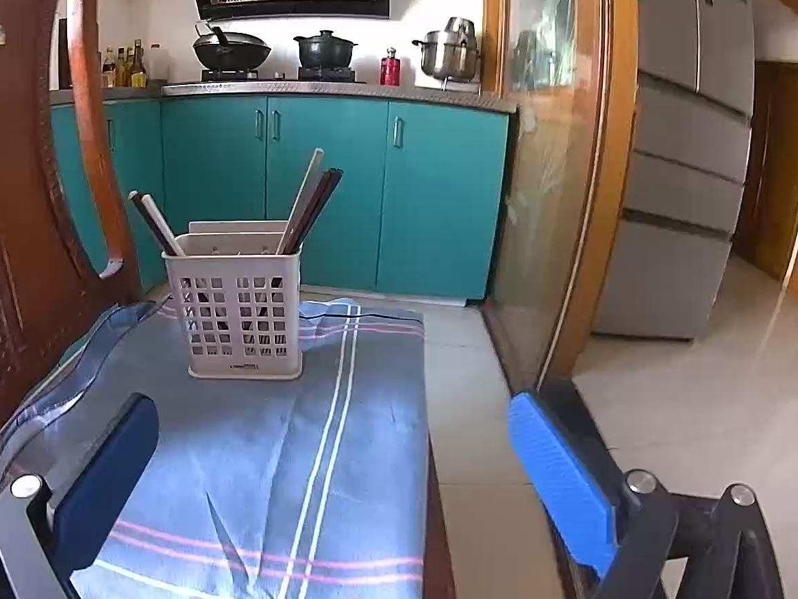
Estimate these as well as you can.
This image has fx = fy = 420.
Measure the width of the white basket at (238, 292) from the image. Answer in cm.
13.4 centimetres
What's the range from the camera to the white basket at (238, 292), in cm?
42.5 centimetres
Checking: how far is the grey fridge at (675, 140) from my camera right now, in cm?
108.4 centimetres
